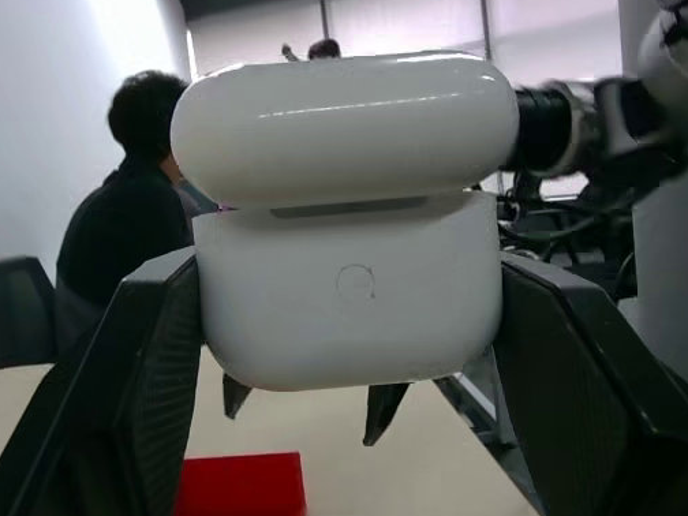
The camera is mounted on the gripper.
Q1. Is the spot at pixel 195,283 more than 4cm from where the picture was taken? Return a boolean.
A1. true

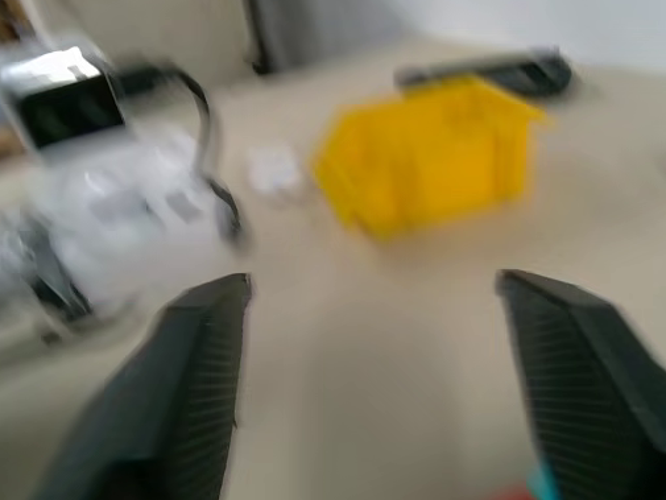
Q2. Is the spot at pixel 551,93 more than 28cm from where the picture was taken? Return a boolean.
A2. true

